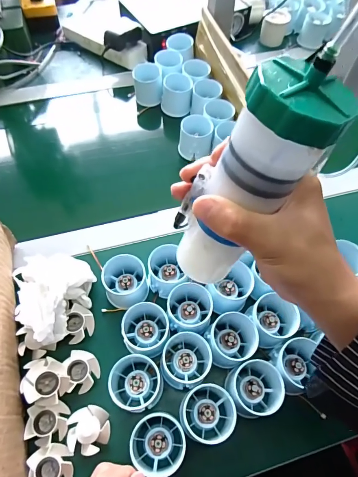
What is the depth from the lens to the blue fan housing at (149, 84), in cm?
59.2
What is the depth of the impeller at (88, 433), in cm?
33.6
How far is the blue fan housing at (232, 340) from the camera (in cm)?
37.7
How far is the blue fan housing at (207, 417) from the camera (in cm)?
33.9
